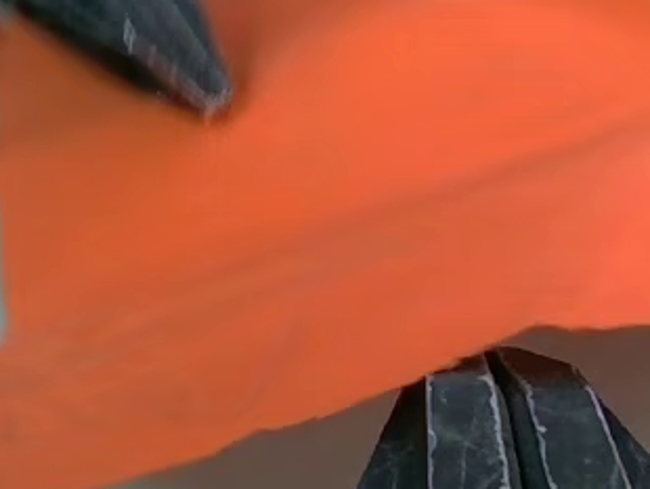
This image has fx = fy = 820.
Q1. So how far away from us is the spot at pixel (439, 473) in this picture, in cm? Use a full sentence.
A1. The spot at pixel (439, 473) is at a depth of 6.5 cm.

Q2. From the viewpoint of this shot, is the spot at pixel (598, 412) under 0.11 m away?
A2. yes

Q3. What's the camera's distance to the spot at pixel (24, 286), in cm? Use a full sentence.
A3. Relative to the camera, the spot at pixel (24, 286) sits at a depth of 14.6 cm.

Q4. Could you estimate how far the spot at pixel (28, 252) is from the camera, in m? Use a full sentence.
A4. The camera sees the spot at pixel (28, 252) at a depth of 0.150 m.

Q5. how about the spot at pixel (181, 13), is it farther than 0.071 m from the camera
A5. yes

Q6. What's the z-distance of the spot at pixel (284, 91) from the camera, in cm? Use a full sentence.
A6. The spot at pixel (284, 91) sits 16.0 cm from the camera.

